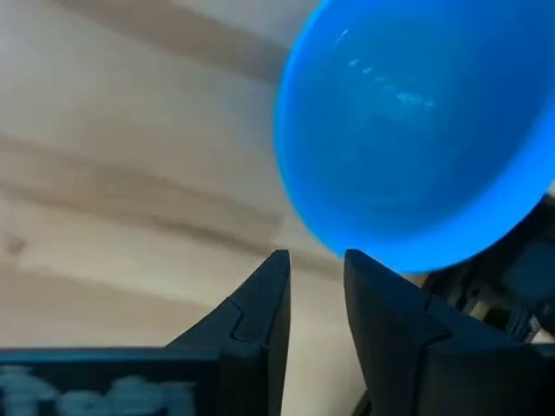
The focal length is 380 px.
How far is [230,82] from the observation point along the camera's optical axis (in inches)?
6.24

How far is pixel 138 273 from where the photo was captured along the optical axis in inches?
7.21

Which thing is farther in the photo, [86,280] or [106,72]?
[86,280]

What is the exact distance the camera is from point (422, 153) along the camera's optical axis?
17.8 centimetres

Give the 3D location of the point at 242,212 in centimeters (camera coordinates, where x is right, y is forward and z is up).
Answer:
(-1.6, 17.9, -0.2)

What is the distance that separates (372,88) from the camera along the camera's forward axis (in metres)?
0.166

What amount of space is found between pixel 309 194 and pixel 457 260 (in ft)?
0.237

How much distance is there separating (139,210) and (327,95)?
9.9cm

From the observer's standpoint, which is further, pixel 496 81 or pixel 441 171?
pixel 441 171

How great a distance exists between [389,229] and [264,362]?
12.3cm

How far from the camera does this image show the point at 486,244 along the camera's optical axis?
16.2cm

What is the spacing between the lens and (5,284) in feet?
0.577

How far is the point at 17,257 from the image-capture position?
0.172m

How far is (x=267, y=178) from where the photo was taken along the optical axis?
0.175 metres

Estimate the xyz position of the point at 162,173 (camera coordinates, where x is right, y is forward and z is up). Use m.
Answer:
(-0.050, 0.168, 0.015)

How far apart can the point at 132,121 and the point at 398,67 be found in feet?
0.383
